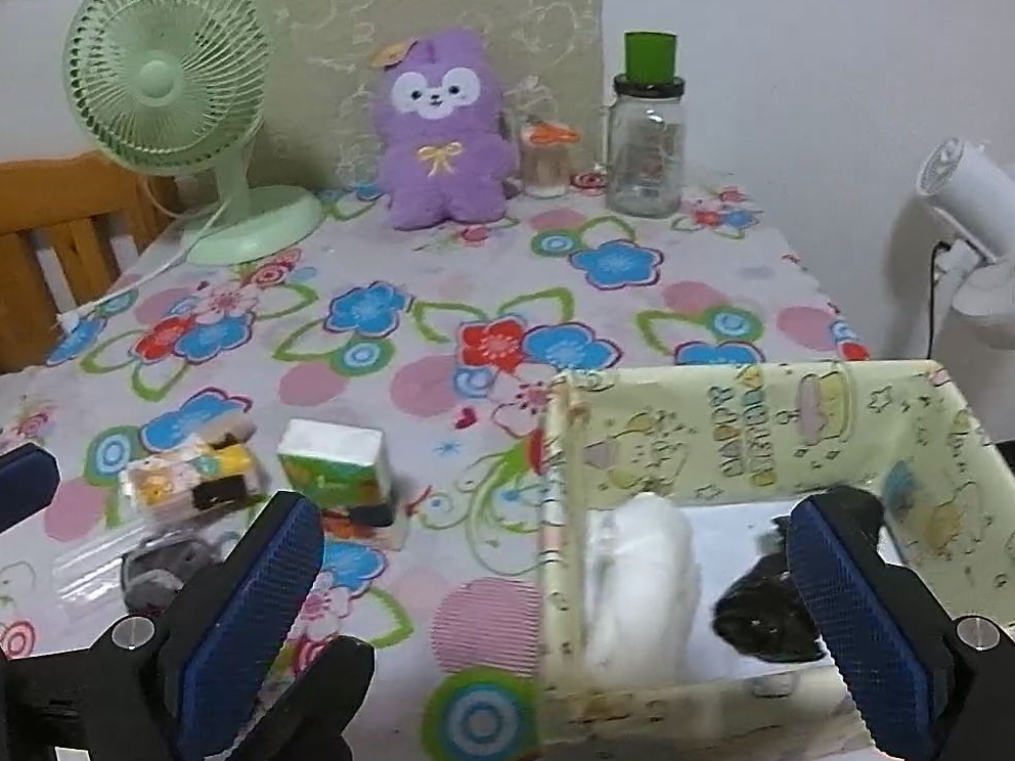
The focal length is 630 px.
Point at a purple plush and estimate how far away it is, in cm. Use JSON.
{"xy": [436, 115], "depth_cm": 61.1}
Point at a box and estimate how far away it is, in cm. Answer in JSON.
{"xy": [340, 465], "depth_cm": 27.6}
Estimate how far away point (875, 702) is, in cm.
7.0
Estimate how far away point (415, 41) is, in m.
0.643
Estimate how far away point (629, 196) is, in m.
0.648
